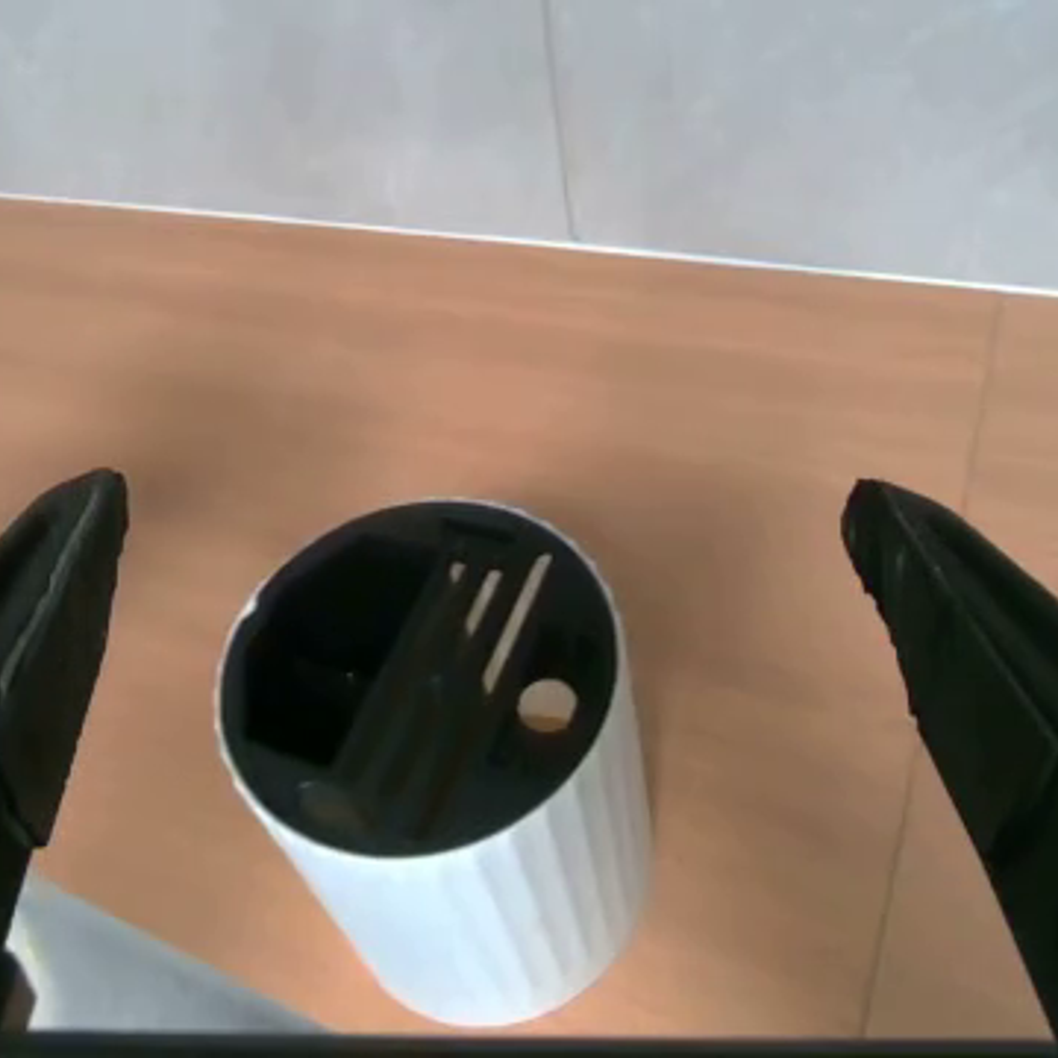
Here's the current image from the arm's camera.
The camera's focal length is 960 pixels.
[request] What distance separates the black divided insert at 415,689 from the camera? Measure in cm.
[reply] 33.4
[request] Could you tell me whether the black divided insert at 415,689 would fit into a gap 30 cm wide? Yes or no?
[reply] yes
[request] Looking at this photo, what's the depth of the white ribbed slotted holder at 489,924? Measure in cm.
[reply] 33.8
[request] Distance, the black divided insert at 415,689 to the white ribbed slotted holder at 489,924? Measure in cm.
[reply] 8.8
